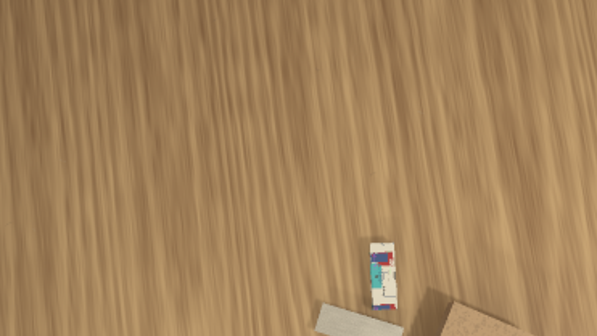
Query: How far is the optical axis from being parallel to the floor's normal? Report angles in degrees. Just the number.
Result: 13
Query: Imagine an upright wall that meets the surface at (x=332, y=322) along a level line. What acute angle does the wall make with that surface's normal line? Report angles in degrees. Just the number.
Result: 0
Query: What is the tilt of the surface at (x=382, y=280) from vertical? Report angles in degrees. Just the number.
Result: 90
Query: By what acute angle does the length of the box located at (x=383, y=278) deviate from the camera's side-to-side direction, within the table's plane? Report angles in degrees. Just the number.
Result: 88
